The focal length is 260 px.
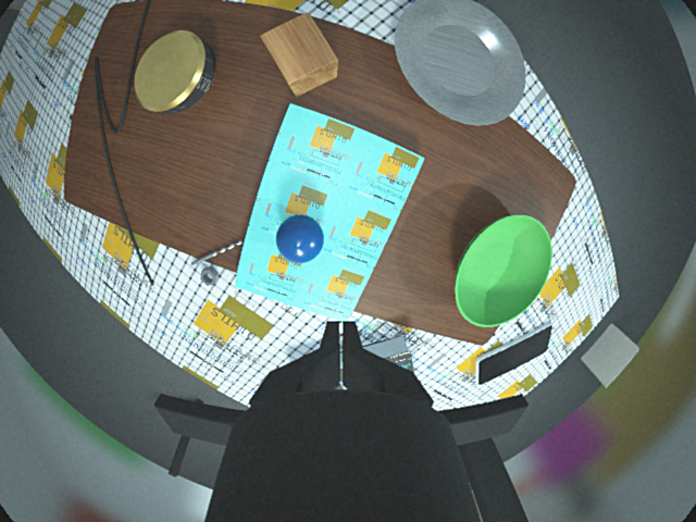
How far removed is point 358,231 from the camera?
9.86 inches

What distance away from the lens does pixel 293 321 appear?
1.019ft

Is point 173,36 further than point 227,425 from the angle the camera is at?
Yes

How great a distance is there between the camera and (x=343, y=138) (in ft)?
0.70

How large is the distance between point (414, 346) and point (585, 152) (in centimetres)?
166.9

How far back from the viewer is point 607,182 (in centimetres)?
109.5

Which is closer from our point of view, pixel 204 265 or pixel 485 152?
pixel 485 152

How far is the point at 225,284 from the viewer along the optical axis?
0.28 meters

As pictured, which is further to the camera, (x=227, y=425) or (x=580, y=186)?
(x=580, y=186)

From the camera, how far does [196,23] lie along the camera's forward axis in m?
0.16

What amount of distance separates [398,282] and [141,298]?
1.131 feet

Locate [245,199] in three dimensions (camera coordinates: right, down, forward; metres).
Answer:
(-0.104, -0.062, 0.248)

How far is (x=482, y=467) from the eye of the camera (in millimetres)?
893

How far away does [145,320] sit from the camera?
0.984 feet

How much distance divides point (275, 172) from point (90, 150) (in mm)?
268

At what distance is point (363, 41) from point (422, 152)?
12.8 cm

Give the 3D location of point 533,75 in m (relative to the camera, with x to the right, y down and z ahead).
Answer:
(0.220, -0.220, 0.203)
